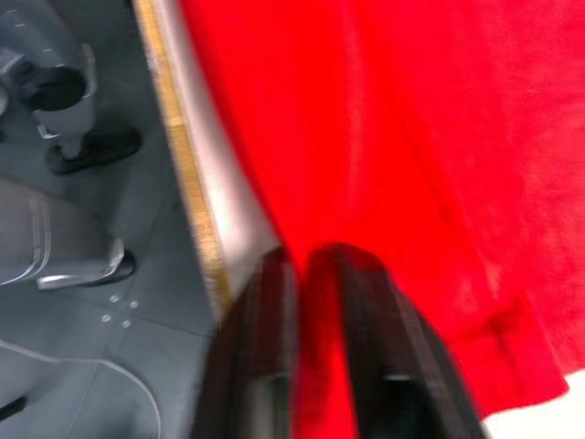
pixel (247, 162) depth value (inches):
3.8
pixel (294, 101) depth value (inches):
3.9
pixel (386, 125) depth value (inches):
4.2
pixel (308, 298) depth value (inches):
3.4
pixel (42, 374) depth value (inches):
27.8
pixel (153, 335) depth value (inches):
30.0
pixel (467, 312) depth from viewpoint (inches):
4.0
